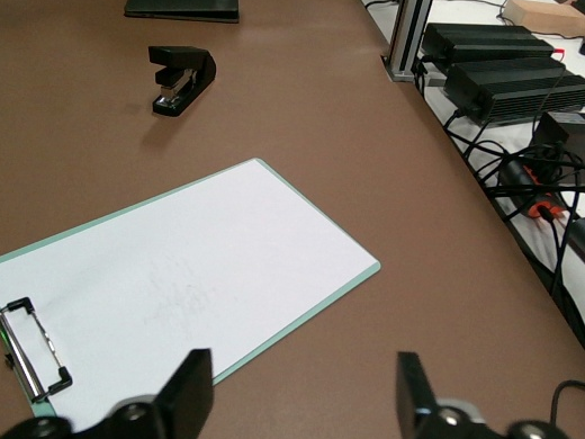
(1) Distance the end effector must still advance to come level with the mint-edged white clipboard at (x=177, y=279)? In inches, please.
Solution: 9.4 in
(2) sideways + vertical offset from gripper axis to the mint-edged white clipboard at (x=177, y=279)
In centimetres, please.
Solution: 13.4 cm left, then 3.0 cm down
